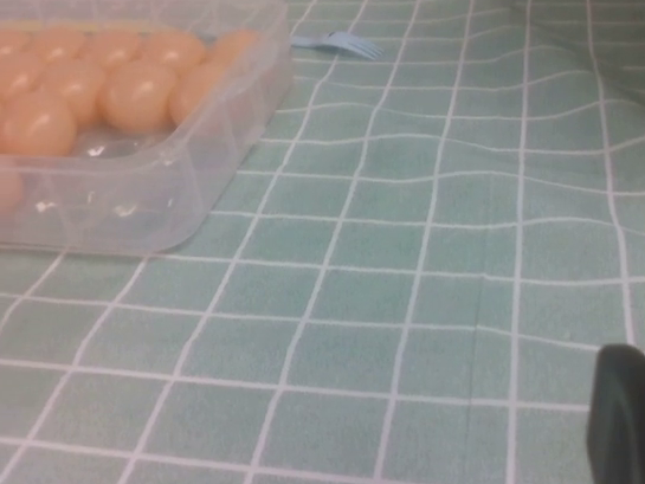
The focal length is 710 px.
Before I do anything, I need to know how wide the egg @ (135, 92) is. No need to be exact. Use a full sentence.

The egg @ (135, 92) is roughly 4 cm across.

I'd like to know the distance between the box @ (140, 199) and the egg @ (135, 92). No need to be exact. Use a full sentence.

From the box @ (140, 199) to the egg @ (135, 92) it is 13 cm.

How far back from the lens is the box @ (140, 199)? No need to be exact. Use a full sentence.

Relative to the camera, the box @ (140, 199) sits at a depth of 35 cm.

